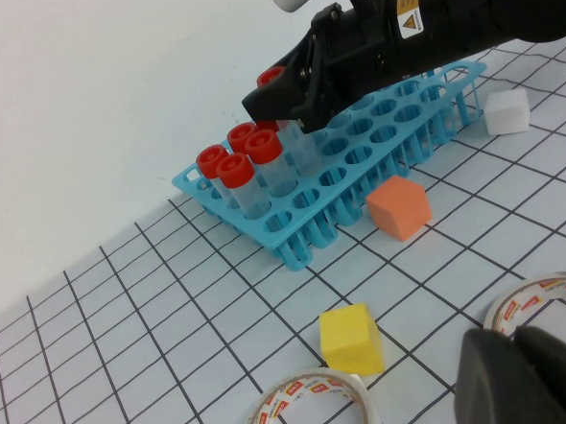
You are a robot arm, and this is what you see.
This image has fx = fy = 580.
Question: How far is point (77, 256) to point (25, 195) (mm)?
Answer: Approx. 97 millimeters

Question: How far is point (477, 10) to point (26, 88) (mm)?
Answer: Approx. 439 millimeters

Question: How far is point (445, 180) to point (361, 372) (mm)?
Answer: Approx. 213 millimeters

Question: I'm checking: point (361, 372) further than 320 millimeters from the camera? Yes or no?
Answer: Yes

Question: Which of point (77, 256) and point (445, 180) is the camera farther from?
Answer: Point (77, 256)

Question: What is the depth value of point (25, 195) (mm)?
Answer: Approx. 630 millimeters

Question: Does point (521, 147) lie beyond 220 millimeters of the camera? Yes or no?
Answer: Yes

